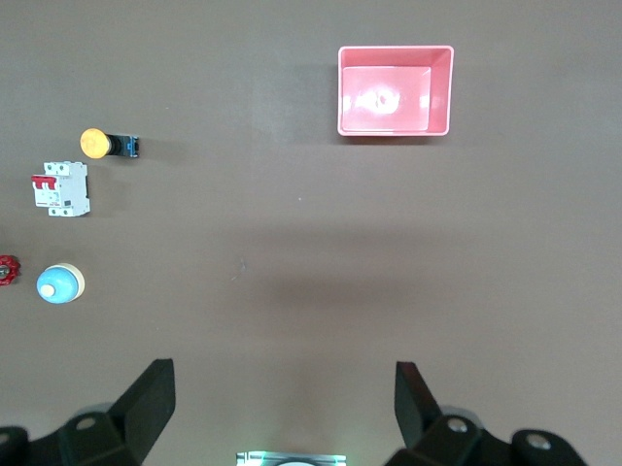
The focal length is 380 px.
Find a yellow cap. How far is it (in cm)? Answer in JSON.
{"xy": [93, 140], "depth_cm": 49.2}
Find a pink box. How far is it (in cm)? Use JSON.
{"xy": [394, 87], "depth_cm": 54.2}
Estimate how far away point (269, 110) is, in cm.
55.5
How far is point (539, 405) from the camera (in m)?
0.642
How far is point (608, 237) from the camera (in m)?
0.581
